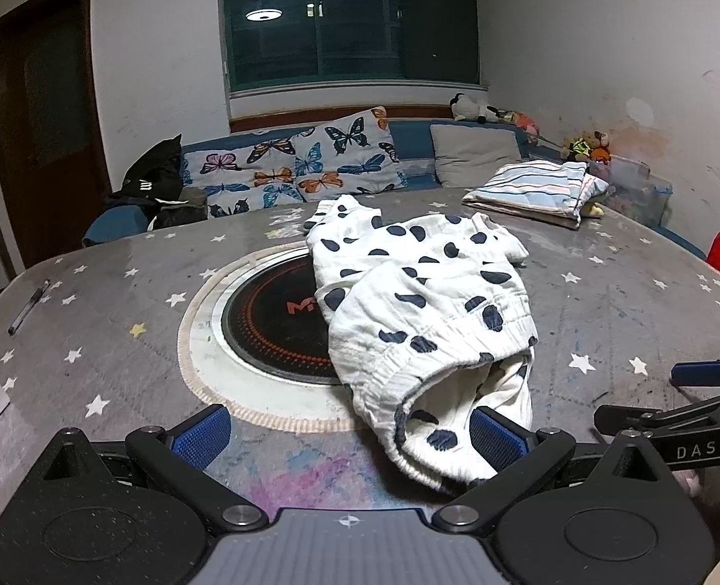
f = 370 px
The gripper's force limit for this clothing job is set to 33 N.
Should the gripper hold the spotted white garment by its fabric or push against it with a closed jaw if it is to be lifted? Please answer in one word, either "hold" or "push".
Hold
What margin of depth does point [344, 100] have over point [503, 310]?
2212 mm
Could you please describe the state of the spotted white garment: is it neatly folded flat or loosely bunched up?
Loosely bunched up
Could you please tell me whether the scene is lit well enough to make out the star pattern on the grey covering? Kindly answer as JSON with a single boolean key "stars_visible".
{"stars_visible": true}
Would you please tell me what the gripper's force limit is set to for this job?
33 N
